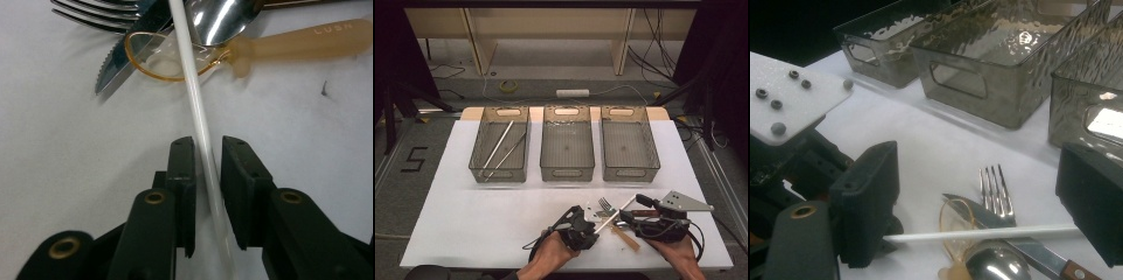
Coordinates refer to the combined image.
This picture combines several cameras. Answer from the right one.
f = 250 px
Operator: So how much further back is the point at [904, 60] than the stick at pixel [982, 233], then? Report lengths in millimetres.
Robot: 195 millimeters
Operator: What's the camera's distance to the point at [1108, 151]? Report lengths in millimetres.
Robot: 197 millimeters
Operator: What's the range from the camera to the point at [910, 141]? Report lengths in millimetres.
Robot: 296 millimeters
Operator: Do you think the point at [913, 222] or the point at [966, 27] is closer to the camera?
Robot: The point at [913, 222]
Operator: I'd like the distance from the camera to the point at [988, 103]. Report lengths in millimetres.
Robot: 271 millimeters
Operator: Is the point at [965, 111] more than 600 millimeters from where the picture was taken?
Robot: No
